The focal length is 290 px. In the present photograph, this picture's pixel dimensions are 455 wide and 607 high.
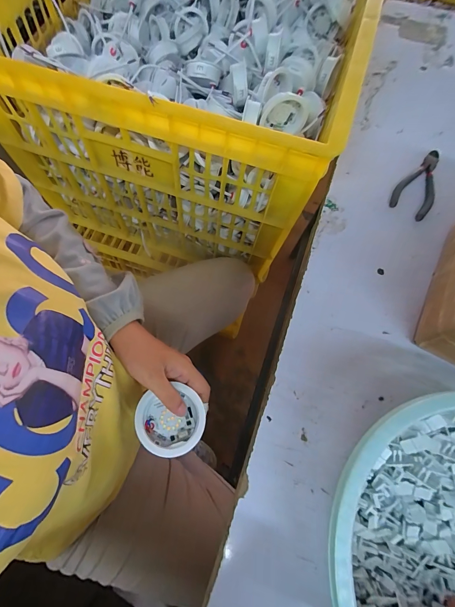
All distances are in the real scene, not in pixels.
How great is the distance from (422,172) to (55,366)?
530 millimetres

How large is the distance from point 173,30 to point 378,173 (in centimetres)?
59.1

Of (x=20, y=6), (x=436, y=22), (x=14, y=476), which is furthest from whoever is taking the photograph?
(x=436, y=22)

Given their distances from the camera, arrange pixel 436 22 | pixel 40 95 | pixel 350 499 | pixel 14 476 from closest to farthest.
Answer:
pixel 14 476
pixel 350 499
pixel 40 95
pixel 436 22

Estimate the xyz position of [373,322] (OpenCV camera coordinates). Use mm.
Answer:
(171, 23, 372)

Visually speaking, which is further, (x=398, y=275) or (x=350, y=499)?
(x=398, y=275)

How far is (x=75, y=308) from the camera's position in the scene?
0.770ft

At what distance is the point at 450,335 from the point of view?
12.33 inches

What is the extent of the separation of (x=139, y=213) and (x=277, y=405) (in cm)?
52.5

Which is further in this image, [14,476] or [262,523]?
[262,523]

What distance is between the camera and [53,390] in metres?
0.199

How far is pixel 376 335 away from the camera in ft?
1.200

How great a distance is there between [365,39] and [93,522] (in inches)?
31.81

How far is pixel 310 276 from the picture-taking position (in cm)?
38.4

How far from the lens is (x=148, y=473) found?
459 mm

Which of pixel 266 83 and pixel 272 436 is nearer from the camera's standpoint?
pixel 272 436

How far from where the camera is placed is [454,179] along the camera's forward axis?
45.9cm

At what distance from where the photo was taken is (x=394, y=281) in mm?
394

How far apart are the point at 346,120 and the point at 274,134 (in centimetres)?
8.9

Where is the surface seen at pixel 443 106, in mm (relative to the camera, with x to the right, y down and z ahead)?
(341, -317, 503)

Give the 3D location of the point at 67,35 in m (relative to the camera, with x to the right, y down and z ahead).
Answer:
(-0.333, -0.553, 0.565)

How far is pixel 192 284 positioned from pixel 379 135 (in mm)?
387

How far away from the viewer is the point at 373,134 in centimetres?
47.8
